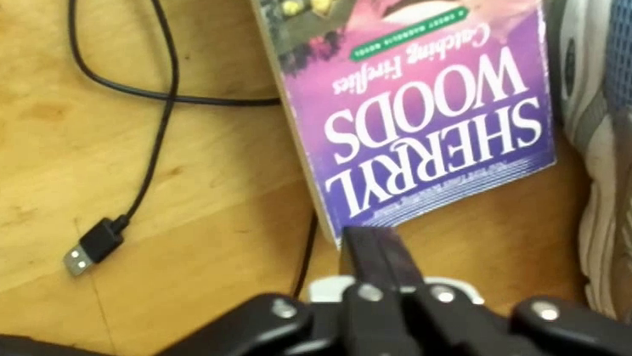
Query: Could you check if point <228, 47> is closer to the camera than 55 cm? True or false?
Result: True.
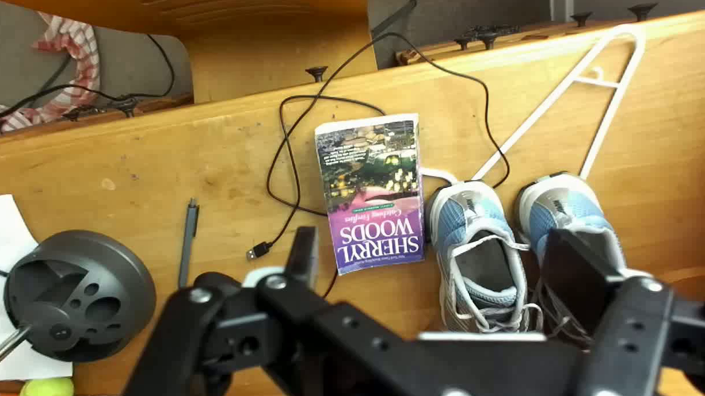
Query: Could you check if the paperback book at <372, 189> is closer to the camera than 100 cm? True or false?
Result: True.
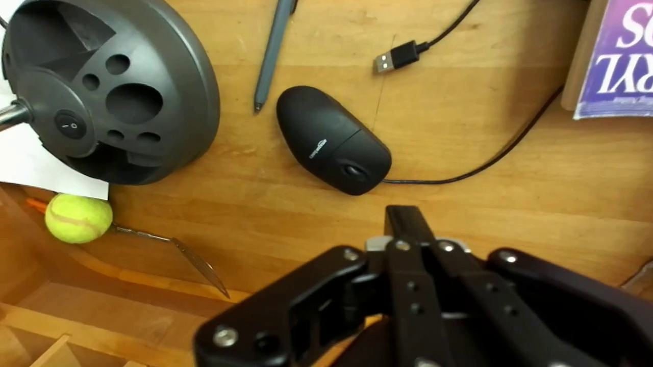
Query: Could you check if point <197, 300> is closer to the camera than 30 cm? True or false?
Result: False.
